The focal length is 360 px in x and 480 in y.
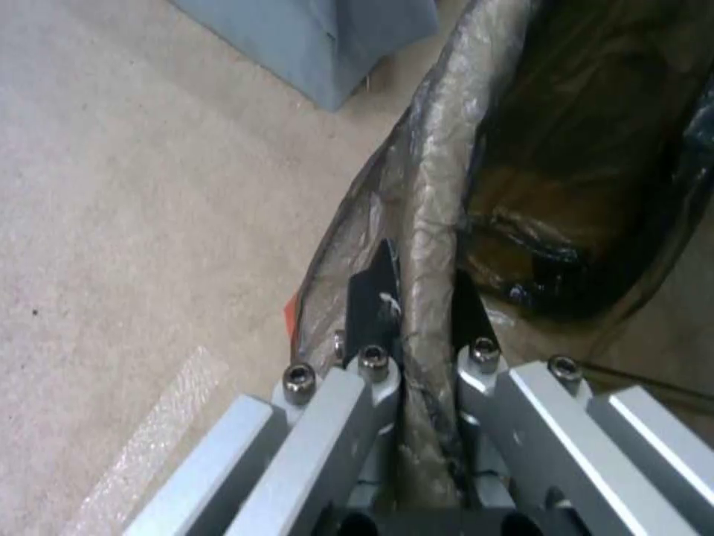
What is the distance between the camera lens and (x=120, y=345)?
43.6 cm

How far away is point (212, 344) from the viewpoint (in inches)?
17.47

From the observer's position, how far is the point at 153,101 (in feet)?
1.952

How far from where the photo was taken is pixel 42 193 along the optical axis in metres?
0.516

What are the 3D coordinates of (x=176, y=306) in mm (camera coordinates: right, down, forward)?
(-227, 30, 460)

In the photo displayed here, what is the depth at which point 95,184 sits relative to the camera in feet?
1.728

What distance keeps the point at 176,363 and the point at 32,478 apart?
157 millimetres

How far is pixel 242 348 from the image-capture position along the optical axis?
0.444 meters

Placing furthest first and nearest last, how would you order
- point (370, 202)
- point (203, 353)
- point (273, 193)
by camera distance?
point (273, 193)
point (203, 353)
point (370, 202)

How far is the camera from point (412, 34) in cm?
46.1

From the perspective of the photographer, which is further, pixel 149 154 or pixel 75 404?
pixel 149 154

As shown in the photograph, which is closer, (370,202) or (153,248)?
(370,202)

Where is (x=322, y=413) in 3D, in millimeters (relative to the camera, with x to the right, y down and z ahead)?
(-7, 21, 75)

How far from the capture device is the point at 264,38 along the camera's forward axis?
58.0 cm

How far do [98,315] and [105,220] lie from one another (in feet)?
0.368

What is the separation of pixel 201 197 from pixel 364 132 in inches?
10.21

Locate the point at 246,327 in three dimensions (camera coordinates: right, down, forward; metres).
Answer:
(-0.137, 0.050, 0.455)

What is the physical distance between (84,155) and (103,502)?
38.7 cm

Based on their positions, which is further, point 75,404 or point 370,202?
point 75,404

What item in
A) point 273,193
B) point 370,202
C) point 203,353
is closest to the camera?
point 370,202

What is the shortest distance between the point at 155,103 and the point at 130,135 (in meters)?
0.060

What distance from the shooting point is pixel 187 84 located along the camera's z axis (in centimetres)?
61.3

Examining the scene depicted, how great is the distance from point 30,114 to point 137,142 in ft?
0.596
